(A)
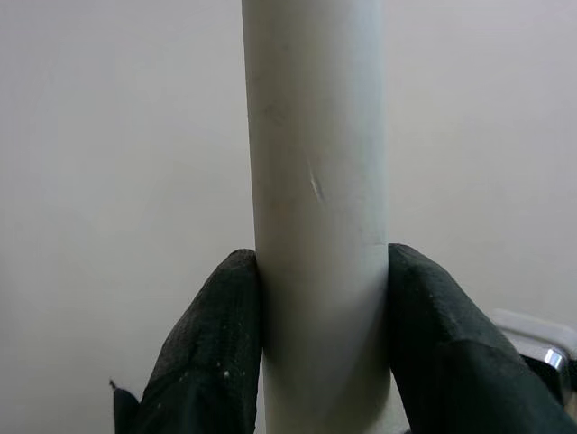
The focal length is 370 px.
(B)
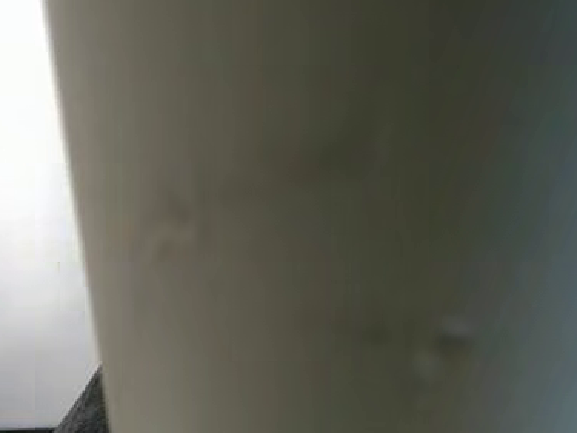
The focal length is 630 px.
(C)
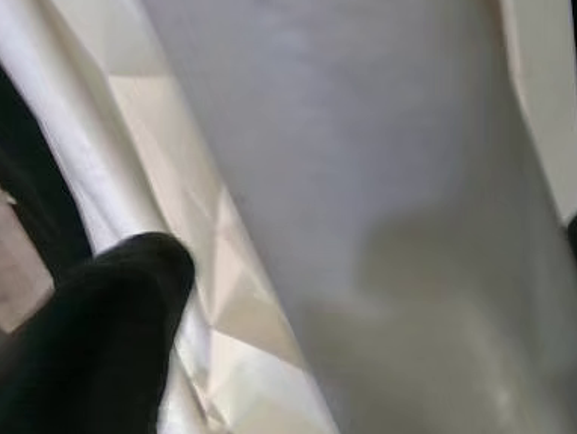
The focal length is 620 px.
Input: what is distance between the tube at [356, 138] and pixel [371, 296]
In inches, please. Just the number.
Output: 0.7
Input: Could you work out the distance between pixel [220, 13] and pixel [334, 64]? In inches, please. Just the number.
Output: 0.6
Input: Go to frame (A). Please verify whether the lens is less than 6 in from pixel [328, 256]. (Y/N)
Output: Y
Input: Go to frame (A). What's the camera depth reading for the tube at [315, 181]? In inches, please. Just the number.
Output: 2.9
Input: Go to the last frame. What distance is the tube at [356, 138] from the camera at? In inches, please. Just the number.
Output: 2.5
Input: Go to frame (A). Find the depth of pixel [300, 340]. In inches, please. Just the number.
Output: 3.2
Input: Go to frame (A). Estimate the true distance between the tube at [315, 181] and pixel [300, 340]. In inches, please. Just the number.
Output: 1.4
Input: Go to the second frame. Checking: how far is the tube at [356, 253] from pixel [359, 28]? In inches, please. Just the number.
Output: 0.7
